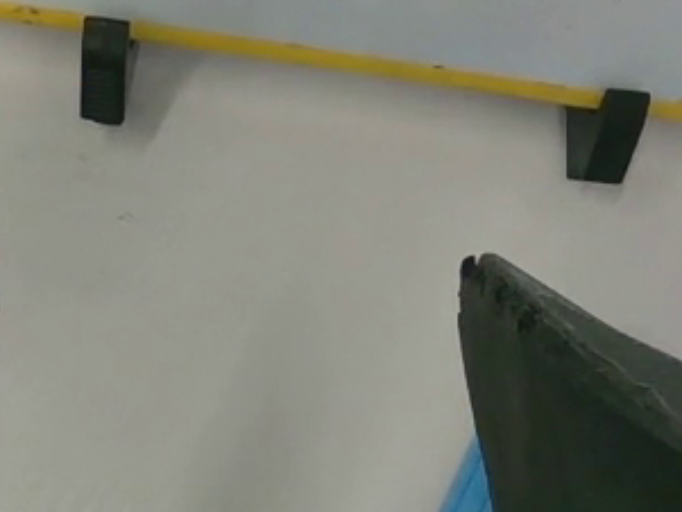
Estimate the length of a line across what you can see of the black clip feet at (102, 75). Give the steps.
True span ~ 3.1 cm
Edges: (96, 124), (111, 18)
Span in pixels = sqrt((111 - 96)**2 + (124 - 18)**2) = 107 px
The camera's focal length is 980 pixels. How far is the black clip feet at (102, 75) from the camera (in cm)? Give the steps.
Depth = focal length * true span / span in pixels = 980 * 3.1 / 107 = 28.4 cm
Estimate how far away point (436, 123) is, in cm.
31.9
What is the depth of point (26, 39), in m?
0.313
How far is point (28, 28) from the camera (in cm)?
31.4
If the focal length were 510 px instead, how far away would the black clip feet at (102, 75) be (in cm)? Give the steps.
Depth = focal length * true span / span in pixels = 510 * 3.1 / 107 = 14.8 cm
